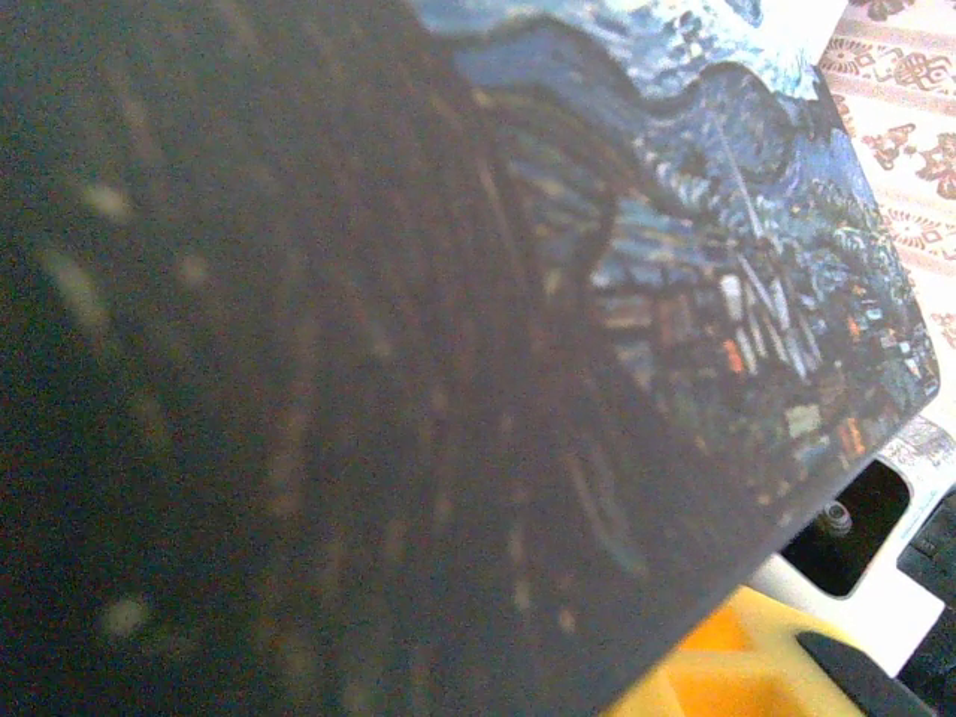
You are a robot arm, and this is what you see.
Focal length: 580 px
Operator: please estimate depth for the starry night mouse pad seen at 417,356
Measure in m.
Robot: 0.047 m
